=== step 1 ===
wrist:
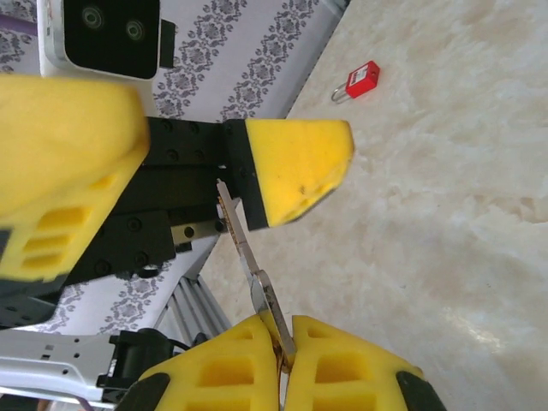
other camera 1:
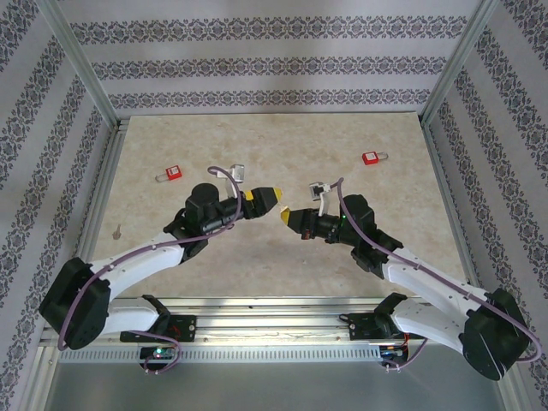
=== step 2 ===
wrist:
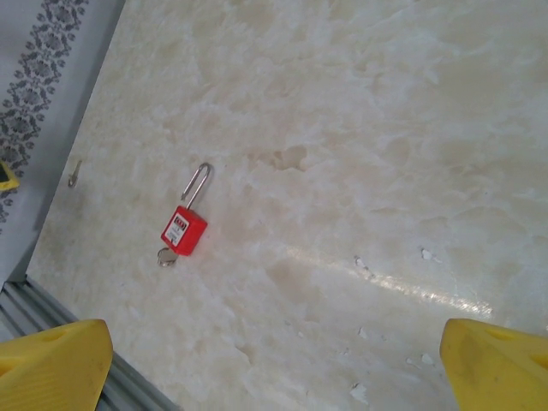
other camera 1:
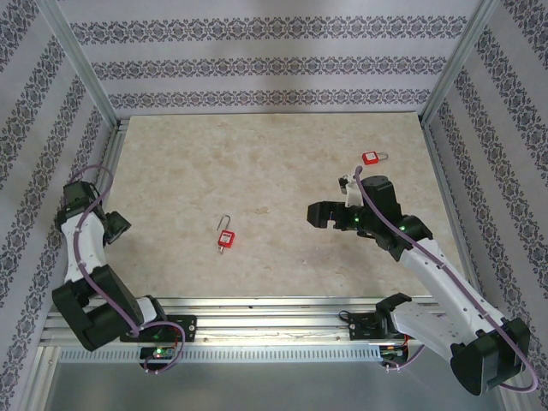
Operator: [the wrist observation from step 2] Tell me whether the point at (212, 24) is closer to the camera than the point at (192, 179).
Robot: No
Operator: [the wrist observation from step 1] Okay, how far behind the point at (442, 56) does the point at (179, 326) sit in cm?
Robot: 24.3 centimetres
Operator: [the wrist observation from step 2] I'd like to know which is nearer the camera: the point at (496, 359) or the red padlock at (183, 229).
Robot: The point at (496, 359)
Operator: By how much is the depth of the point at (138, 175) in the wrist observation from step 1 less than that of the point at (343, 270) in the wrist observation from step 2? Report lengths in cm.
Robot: 13.4 centimetres
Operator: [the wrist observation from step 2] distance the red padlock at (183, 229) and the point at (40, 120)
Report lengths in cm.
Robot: 51.4 centimetres
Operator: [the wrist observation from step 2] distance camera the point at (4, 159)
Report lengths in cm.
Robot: 63.6 centimetres
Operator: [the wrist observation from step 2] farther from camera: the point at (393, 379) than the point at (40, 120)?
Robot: No
